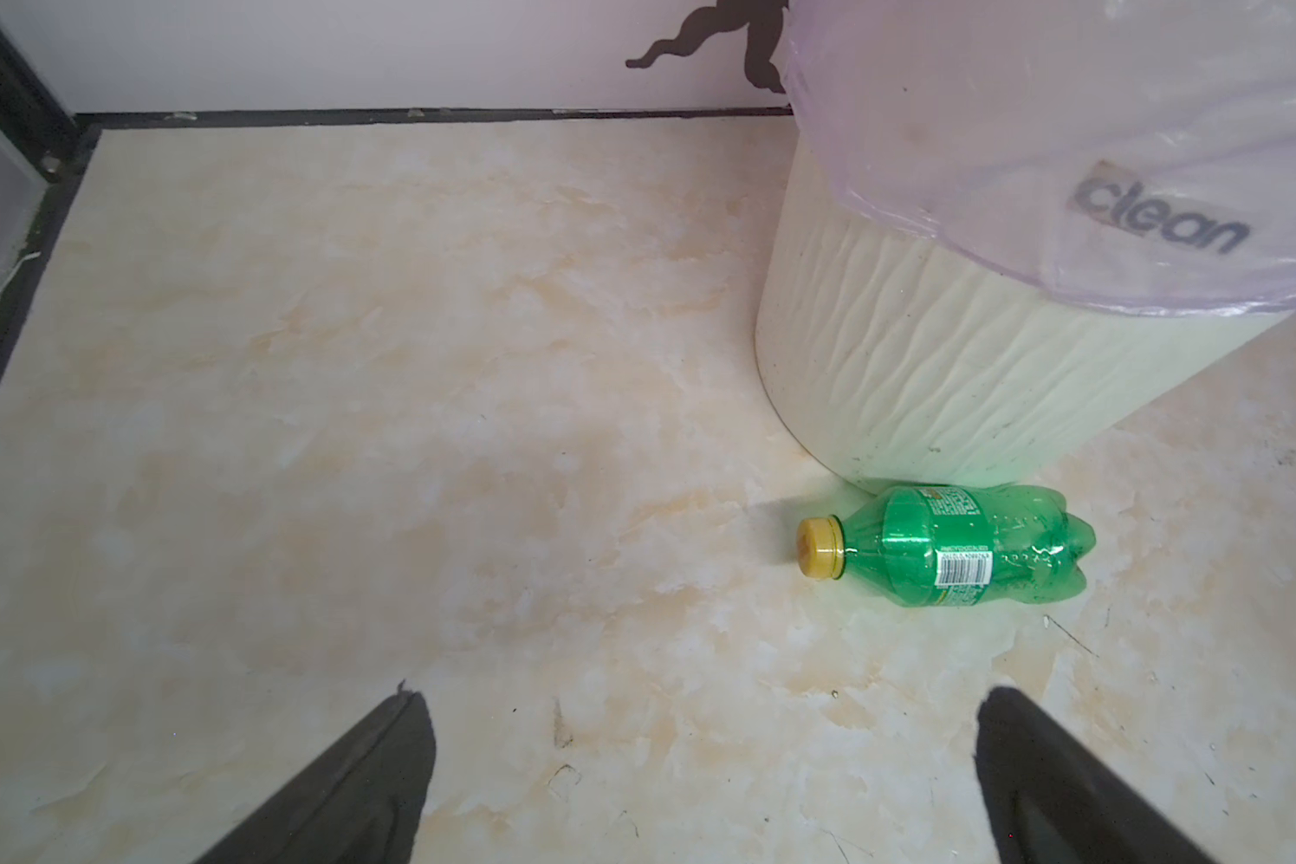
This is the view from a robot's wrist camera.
What length does the green bottle have?
=> 0.165 m
Tell me how far into the scene the yellow cap sits, measured from the camera.
=> 0.309 m
Quick one: depth of the green bottle?
=> 0.301 m
